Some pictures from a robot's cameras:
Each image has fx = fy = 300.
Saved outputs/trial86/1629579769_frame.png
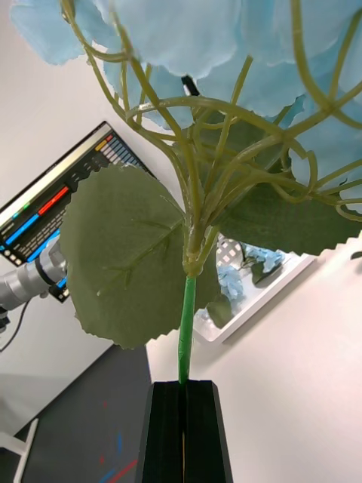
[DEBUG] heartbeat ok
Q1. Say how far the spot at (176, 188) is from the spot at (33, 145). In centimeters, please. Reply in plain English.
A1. From the spot at (176, 188) to the spot at (33, 145) it is 106cm.

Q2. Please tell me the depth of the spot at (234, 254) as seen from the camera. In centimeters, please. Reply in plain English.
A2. Looking through the camera, the spot at (234, 254) is about 92cm away.

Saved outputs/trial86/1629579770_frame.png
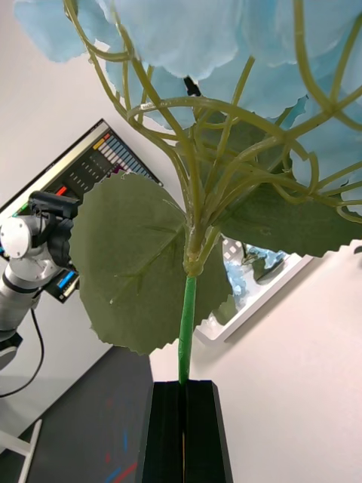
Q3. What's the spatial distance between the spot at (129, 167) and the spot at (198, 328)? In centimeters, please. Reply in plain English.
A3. The vector from the spot at (129, 167) to the spot at (198, 328) has a length of 162cm.

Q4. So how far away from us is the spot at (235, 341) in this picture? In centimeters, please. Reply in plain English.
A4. From where the picture was taken, the spot at (235, 341) is about 69cm away.

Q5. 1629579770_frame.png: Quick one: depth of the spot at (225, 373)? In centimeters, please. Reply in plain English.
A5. Along the camera's viewing axis, the spot at (225, 373) is 64cm out.

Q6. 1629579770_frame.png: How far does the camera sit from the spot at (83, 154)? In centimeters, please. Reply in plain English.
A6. The spot at (83, 154) sits 194cm from the camera.

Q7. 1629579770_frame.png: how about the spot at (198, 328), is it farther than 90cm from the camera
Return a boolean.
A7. false

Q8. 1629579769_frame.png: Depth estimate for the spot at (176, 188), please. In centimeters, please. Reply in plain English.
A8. The camera is separated from the spot at (176, 188) by 232cm.

